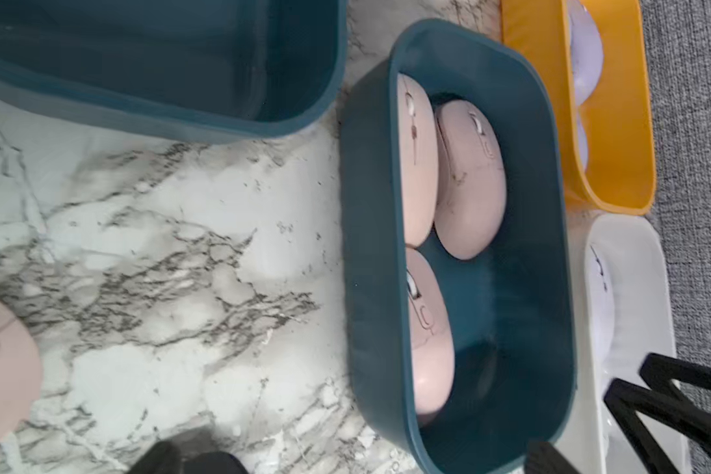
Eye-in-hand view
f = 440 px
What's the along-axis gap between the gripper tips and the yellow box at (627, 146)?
I'd say 34.5 centimeters.
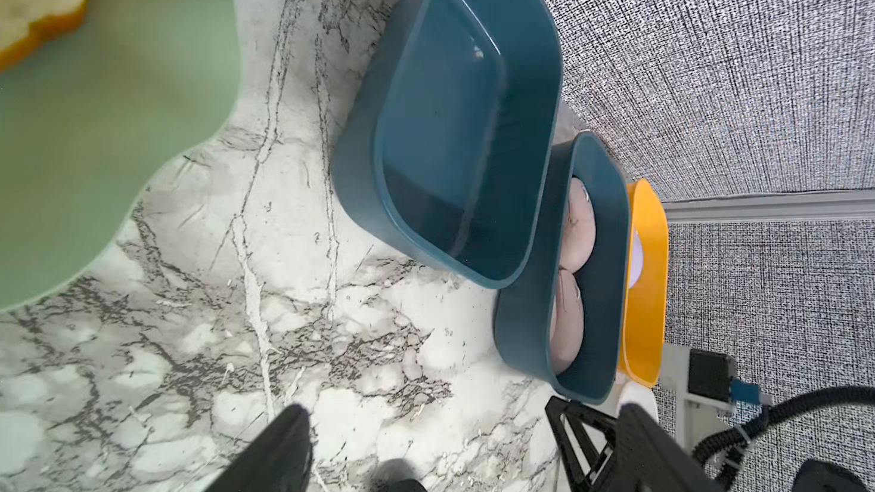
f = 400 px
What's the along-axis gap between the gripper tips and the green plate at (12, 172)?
I'd say 6.5 centimeters.
